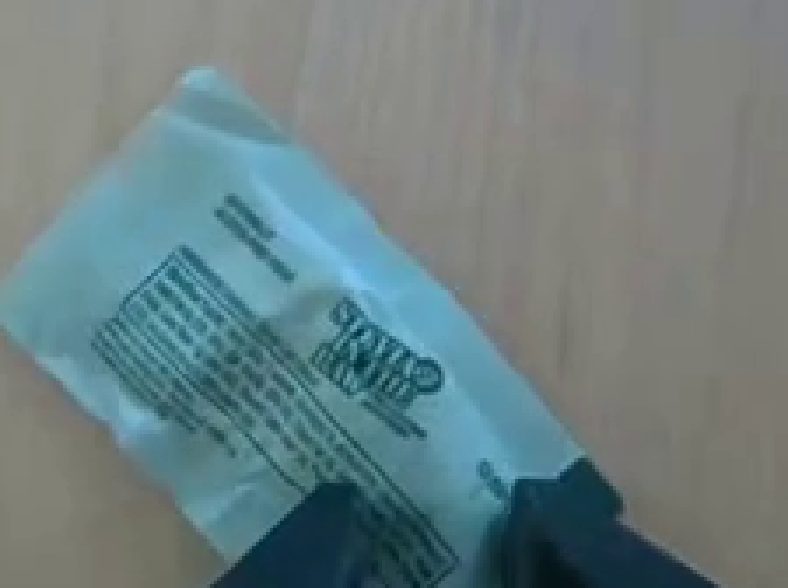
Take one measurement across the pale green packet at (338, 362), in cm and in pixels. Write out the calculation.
Real size ≈ 3.1 cm
Edges: (181, 513), (429, 276)
Size in the image = √((429 - 181)² + (513 - 276)²) = 343 px
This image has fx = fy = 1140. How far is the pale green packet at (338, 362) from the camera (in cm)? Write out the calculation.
Distance = focal length × real size / size in the image = 1140 × 3.1 / 343 = 10.3 cm
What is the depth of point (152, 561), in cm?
10.3
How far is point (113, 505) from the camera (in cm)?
10.4
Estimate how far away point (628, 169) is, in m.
0.106
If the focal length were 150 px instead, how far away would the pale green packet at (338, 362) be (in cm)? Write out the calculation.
Distance = focal length × real size / size in the image = 150 × 3.1 / 343 = 1.4 cm
